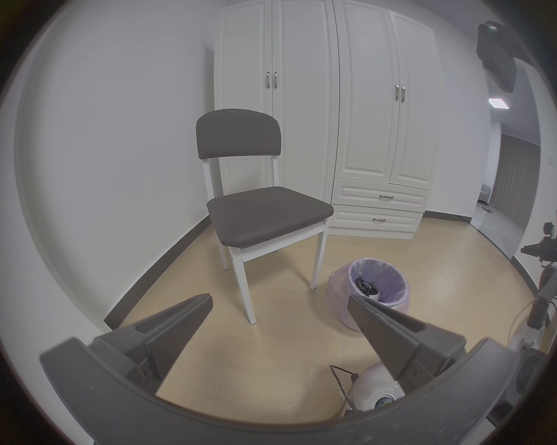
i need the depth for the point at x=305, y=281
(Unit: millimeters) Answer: Approx. 754 mm.
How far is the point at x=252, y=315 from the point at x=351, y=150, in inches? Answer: Approx. 40.3 in.
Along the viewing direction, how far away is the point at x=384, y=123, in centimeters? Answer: Approx. 69.7 cm.
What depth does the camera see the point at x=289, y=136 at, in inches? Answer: Approx. 33.3 in.
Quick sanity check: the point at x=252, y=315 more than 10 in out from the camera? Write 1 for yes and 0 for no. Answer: 1
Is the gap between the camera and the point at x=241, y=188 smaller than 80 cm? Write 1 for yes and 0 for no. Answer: 0
